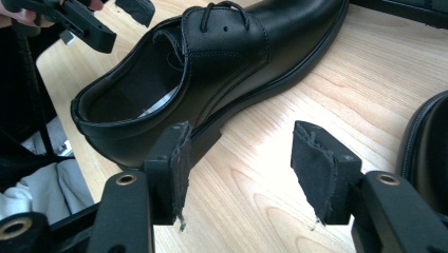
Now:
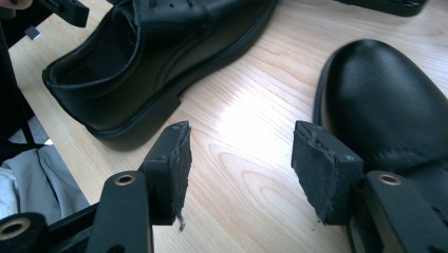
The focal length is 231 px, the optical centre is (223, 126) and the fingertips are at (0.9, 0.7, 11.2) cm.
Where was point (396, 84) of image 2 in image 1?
out of view
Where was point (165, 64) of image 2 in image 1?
[211, 98]
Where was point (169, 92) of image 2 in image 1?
[211, 125]
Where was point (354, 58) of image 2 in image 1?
out of view
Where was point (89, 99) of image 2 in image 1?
[121, 138]
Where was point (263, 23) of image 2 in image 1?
[325, 47]
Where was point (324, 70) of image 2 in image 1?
[422, 115]
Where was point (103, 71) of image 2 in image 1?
[140, 98]
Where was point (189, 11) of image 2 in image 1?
[245, 35]
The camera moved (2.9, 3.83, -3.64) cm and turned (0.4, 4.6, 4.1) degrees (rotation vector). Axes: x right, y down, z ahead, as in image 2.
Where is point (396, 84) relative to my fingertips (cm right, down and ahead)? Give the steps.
Match in image 1: out of view, so can't triangulate
Estimated depth ≈ 13.9 cm
Right of the camera ≈ 10.6 cm
Down from the camera ≈ -2.5 cm
From the fingertips = (right, down, depth) - fingertips = (10.6, -2.5, 13.9) - (0.9, 0.7, 11.2) = (9.7, -3.2, 2.7) cm
If I closed now, would that point be between the fingertips? no
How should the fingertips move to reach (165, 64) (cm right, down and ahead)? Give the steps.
Match in image 1: (211, 98)
Lens distortion: small
Corrected for the turn = (211, 98) rotated by (-0.4, -4.6, -4.1) degrees = (190, 101)
Disparity in y = 101 - 64 = 37 px
Pixels from centre = 101 - 126 = -25 px
Depth = (focal length * move down - pixels from centre * move ahead) / disparity = (231 * 3.83 - (-25) * (-3.64)) / 37 = (884.73 - 91) / 37 = 793.73 / 37 = 21.5 cm
Right of the camera = (x - centre x) * depth / focal length = (165 - 223) * 21.5 / 231 = -5.4 cm
Down from the camera = (y - centre y) * depth / focal length = (64 - 126) * 21.5 / 231 = -5.8 cm
From the fingertips = (right, down, depth) - fingertips = (-5.4, -5.8, 21.5) - (0.9, 0.7, 11.2) = (-6.3, -6.5, 10.3) cm
If I closed now, would that point be between the fingertips? no
